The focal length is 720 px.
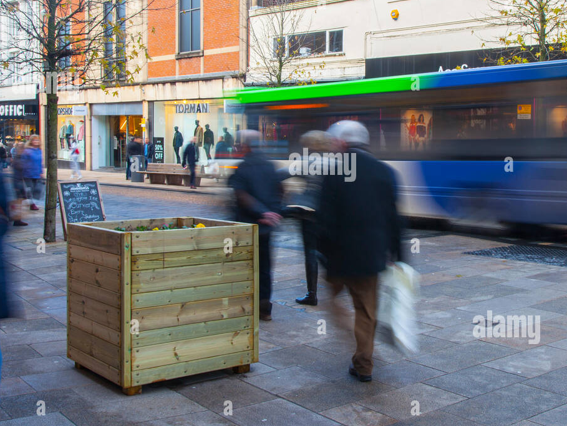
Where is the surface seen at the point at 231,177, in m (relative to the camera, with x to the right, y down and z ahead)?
(-0.51, -0.34, 7.00)

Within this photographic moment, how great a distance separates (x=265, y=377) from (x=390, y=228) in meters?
1.41

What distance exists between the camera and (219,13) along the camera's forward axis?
3026 centimetres

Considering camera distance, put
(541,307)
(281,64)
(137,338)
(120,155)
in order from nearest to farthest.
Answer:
1. (137,338)
2. (541,307)
3. (281,64)
4. (120,155)

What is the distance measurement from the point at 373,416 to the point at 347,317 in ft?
3.46

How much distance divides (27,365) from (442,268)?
562cm

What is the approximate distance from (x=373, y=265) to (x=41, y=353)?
282cm

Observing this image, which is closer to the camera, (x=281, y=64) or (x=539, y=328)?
(x=539, y=328)

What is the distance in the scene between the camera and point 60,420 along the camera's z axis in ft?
14.6

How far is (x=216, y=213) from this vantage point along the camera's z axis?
48.5 feet

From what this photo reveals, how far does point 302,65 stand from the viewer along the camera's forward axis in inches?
998

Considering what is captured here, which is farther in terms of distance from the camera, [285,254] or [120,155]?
[120,155]

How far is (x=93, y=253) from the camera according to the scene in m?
5.07

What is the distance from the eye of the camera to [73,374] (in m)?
5.35

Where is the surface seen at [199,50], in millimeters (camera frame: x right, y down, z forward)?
(-3680, -7171, 31634)

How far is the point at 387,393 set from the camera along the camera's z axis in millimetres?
4877

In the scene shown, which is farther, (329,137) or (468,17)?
(468,17)

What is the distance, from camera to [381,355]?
227 inches

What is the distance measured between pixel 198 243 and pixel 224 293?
429 millimetres

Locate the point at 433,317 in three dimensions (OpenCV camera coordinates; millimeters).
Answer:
(1443, 1007, 6855)

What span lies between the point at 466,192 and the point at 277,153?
5360mm

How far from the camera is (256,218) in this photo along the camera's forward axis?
6.72 meters

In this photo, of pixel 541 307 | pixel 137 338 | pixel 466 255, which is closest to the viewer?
pixel 137 338
